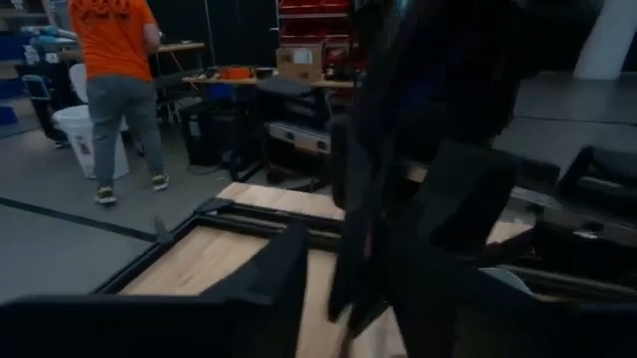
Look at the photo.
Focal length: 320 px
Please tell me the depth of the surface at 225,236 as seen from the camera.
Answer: It's roughly 60.8 cm from the lens.
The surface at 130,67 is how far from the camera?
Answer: The surface at 130,67 sits about 201.7 cm away.
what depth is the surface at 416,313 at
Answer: 7.8 cm.
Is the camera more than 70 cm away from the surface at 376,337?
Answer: no
